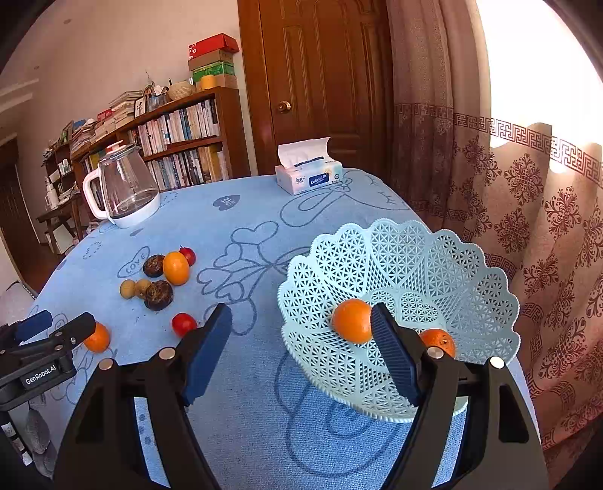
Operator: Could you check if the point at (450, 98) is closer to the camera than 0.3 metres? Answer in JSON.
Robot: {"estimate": false}
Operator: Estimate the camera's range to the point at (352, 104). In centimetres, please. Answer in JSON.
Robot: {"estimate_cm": 104.7}
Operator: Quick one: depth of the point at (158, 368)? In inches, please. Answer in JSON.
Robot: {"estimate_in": 2.4}
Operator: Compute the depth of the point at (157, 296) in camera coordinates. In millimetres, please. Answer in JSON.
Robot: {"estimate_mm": 239}
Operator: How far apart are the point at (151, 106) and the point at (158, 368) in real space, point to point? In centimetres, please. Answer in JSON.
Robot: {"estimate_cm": 147.7}
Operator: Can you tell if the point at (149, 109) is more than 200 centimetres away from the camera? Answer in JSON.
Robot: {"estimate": false}
